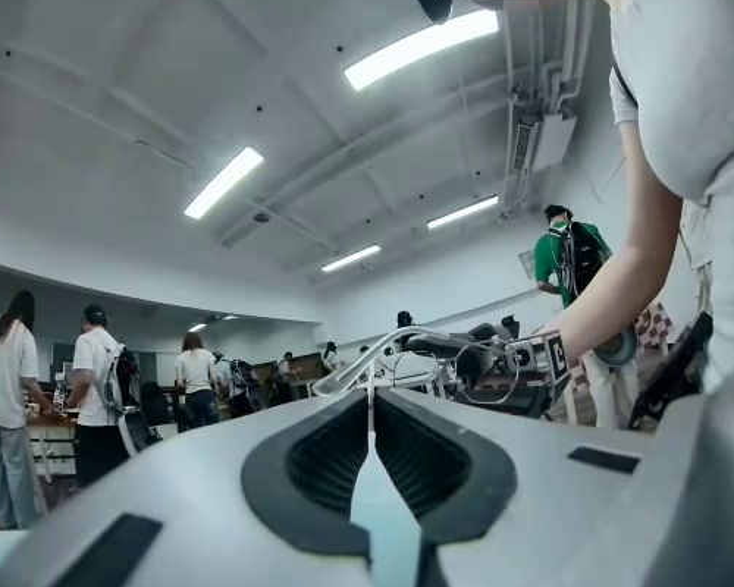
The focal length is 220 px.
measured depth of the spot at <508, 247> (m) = 4.31
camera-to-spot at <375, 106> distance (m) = 2.06
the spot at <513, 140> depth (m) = 2.48
